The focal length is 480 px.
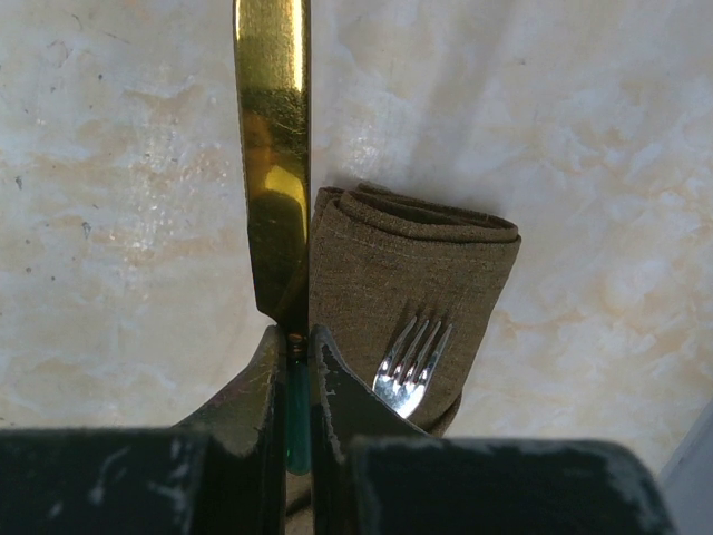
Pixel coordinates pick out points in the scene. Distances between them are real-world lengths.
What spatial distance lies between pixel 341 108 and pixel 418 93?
3.0 cm

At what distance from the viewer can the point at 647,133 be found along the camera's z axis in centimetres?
20.6

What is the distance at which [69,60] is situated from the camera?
0.539 feet

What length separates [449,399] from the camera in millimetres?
221

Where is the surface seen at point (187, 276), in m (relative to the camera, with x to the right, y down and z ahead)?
(-0.072, 0.004, 0.200)

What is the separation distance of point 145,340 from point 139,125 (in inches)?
3.66

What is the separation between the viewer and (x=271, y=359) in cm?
11.1

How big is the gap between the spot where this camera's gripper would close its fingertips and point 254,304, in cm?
6.7

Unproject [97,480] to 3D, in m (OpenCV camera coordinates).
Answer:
(-0.017, 0.014, 0.030)

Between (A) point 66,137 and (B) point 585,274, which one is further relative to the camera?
(B) point 585,274

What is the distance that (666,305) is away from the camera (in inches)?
9.39

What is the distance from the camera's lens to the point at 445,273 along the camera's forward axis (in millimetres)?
191

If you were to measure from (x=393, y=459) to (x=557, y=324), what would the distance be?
221 mm

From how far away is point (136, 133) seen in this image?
176 mm

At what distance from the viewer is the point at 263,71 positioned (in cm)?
9.1

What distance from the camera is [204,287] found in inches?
7.97

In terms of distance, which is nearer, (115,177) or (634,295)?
(115,177)

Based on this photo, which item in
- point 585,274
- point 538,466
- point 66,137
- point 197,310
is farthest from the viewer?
point 585,274

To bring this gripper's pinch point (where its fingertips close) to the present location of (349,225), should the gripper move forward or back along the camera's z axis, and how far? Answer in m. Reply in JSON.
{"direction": "forward", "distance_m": 0.031}

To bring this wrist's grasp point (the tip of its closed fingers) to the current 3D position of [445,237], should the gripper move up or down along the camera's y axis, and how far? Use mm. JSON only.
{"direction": "up", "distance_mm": 32}

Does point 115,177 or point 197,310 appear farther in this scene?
point 197,310

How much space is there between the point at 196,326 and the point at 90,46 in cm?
11.7

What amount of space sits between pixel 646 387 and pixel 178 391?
23.3cm

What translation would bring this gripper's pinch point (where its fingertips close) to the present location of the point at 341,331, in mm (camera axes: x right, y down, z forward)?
(10, 5, 55)

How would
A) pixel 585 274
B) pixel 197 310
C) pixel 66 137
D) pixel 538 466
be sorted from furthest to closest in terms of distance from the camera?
pixel 585 274, pixel 197 310, pixel 66 137, pixel 538 466

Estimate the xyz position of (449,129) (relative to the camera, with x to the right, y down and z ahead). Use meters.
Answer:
(0.036, -0.054, 0.194)

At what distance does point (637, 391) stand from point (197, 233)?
0.755 feet
